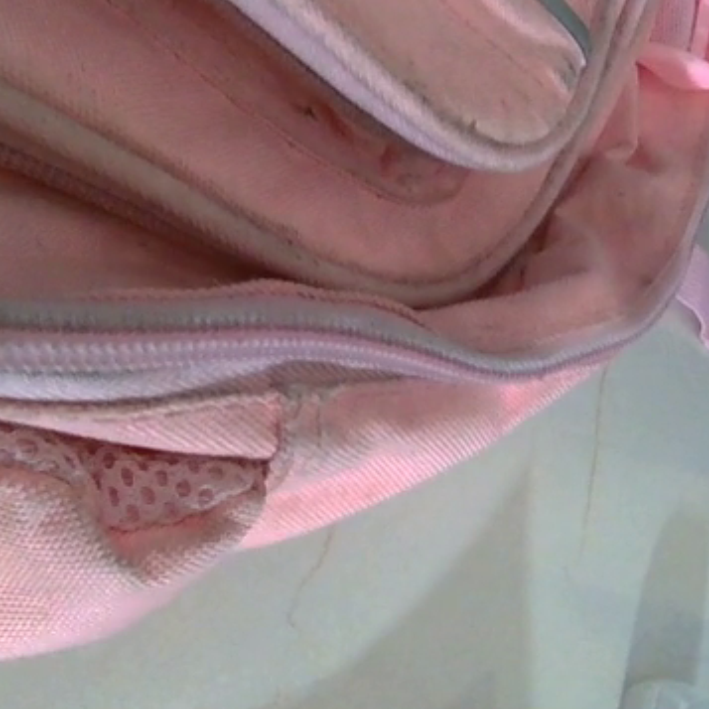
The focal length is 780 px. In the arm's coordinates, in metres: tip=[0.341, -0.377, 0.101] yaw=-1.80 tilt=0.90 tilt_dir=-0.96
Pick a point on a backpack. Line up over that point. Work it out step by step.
Backpack: pixel (189, 157)
Spot straight below the gripper: (225, 517)
Error right in the image: about -0.013 m
Error up in the image: about 0.050 m
Image right, in the arm's axes = (cos(yaw), sin(yaw)) = (cos(-1.80), sin(-1.80)) = (-0.227, -0.974)
Image up, in the arm's axes = (-sin(yaw), cos(yaw)) = (0.974, -0.227)
Move = error right * image right + error up * image up = -0.013 * (-0.227, -0.974) + 0.050 * (0.974, -0.227) = (0.052, 0.001) m
New position = tip + move = (0.341, -0.377) + (0.052, 0.001) = (0.393, -0.376) m
Distance to move = sqrt(0.052^2 + 0.001^2) = 0.052 m
Already lined up (within 0.02 m)? 0.052 >= 0.02, so no
